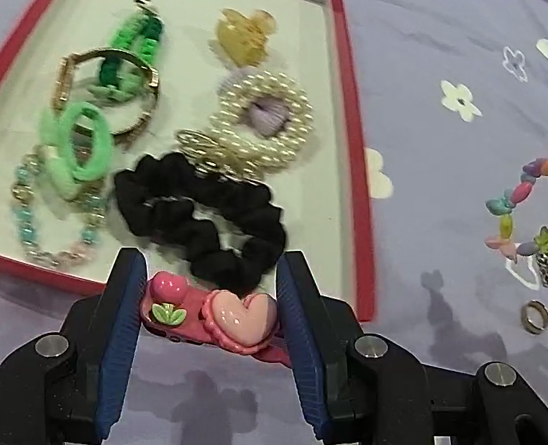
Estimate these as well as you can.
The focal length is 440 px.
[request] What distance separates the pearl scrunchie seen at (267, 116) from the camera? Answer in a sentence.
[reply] As far as I can tell, the pearl scrunchie seen at (267, 116) is 257 mm from the camera.
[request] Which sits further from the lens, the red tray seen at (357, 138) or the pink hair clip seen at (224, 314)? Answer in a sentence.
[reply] Of the two, the pink hair clip seen at (224, 314) and the red tray seen at (357, 138), the farther is the red tray.
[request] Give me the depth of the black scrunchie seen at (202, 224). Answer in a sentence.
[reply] Relative to the camera, the black scrunchie seen at (202, 224) sits at a depth of 204 mm.
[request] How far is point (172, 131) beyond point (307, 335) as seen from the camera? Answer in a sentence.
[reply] Point (172, 131) is farther from the camera than point (307, 335) by 151 mm.
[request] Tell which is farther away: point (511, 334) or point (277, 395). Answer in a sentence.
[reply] Of point (511, 334) and point (277, 395), the one with the larger depth is point (511, 334).
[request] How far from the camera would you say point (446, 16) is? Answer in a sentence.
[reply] The camera depth at point (446, 16) is 399 mm.
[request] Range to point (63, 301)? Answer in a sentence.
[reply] The depth of point (63, 301) is 182 mm.
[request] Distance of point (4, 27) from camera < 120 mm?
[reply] No.
